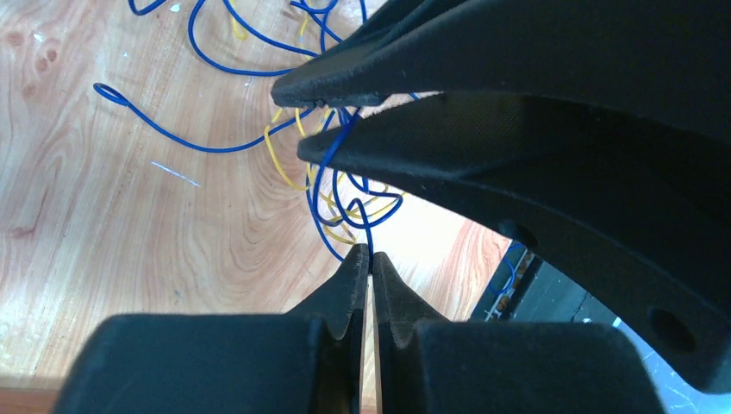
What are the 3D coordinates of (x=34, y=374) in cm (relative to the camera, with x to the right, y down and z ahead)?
(-16.2, 7.9, 17.8)

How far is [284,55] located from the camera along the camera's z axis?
0.18 m

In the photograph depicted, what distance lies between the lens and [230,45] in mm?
166

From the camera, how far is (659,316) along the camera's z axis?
0.06m

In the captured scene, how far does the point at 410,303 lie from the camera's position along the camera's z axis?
9.1 cm

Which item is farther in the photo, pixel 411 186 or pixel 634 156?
pixel 411 186

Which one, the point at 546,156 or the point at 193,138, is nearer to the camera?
the point at 546,156

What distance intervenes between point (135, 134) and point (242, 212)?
0.191 feet

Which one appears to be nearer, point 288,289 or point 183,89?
point 183,89

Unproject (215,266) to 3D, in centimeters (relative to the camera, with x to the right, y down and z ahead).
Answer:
(-8.2, 2.9, 19.4)

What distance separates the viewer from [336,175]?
0.656 ft

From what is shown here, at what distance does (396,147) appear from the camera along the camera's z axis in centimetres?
10.7

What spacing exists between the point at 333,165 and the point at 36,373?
7.26 inches

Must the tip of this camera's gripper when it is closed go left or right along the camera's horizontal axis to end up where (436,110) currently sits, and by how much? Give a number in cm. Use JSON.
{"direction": "right", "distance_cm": 1.9}

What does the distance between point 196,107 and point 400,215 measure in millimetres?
123

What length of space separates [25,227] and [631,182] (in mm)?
218

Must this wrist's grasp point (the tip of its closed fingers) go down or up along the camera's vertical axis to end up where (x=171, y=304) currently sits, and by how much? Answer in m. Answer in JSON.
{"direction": "down", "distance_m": 0.030}

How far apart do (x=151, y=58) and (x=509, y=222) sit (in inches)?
6.28

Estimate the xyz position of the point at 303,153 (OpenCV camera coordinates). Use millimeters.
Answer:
(-24, -20, 130)

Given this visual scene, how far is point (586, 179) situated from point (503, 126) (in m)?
0.03

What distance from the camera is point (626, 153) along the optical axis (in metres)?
0.07

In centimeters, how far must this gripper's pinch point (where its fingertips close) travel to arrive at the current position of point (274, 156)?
7.7

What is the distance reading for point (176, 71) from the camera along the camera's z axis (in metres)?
0.16

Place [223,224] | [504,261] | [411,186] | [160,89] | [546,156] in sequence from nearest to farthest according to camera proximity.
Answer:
[546,156] → [411,186] → [160,89] → [223,224] → [504,261]

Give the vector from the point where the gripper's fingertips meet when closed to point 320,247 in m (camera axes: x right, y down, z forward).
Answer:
(-0.029, 0.002, 0.063)

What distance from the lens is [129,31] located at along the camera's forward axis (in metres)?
0.15

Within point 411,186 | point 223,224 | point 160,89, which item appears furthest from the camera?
point 223,224
